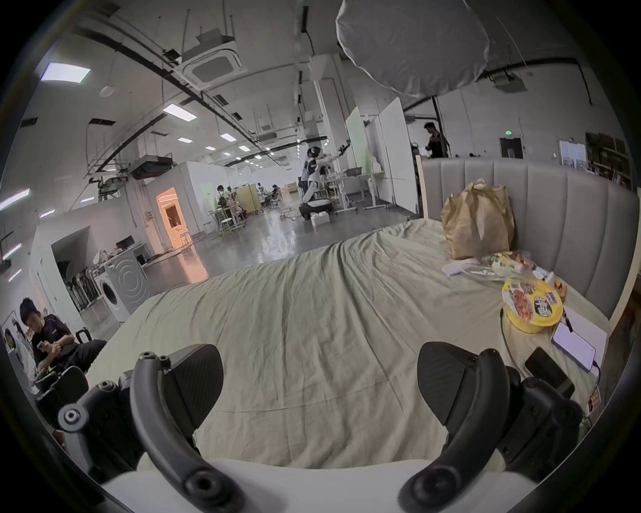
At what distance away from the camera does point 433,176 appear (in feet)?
2.752

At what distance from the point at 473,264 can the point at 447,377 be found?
2.061ft

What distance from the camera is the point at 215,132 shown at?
17.605 feet

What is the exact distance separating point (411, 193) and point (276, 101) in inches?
249.14

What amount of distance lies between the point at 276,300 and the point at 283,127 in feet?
25.349

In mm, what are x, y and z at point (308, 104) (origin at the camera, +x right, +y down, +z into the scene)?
(-418, -5394, 5289)

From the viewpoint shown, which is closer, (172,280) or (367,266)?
(367,266)

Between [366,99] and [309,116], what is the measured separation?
212.2 cm

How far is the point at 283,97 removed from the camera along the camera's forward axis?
5.210 meters

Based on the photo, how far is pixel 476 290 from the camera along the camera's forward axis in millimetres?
414

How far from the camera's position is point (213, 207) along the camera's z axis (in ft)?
20.725

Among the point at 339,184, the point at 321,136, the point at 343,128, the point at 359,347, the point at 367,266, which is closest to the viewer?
the point at 359,347

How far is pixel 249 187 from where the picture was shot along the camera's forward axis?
630.9 cm

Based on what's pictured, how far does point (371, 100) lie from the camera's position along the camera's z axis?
503.6cm

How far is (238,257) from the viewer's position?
3034mm

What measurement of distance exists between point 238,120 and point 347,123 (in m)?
4.677

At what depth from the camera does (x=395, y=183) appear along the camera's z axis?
302.0cm

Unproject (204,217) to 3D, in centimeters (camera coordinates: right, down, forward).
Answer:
(-417.7, -139.7, 593.1)

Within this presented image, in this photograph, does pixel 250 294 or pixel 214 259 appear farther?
pixel 214 259

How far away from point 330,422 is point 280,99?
8.016 metres

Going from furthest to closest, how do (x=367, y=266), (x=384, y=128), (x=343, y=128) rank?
(x=343, y=128) > (x=384, y=128) > (x=367, y=266)

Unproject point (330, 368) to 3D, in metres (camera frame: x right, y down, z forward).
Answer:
(0.019, 0.234, 0.354)

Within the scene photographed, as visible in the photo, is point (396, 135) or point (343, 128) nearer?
point (396, 135)
